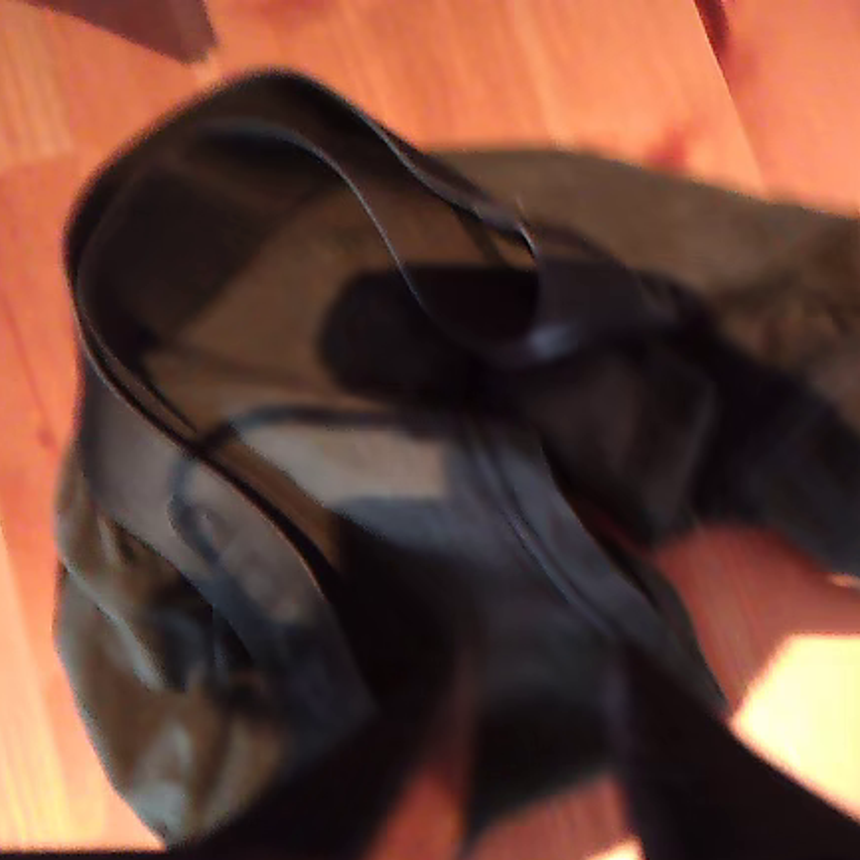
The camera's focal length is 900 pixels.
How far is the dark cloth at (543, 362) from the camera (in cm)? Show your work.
Real span: about 23.6 cm
Endpoints: (60, 601), (842, 216)
Span in pixels = sqrt((842 - 60)^2 + (601 - 216)^2) = 872 px
Distance = focal length * real span / span in pixels = 900 * 23.6 / 872 = 24.4 cm
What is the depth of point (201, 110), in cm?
23.1
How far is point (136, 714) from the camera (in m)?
0.22
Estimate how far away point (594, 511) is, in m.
0.23
